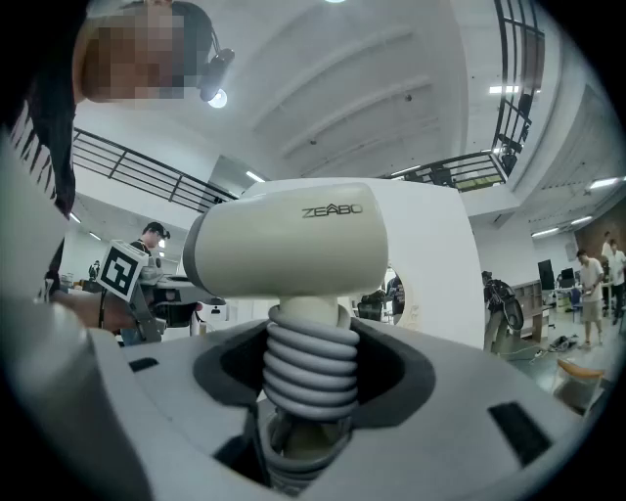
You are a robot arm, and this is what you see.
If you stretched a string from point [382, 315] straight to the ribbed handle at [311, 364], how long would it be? 121.9 centimeters
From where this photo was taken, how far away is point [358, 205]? 7.9 centimeters
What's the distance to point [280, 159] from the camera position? 510.6 centimeters
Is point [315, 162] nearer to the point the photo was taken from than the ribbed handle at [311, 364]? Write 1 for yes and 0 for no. 0
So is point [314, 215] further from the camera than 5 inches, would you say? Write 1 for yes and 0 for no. 0
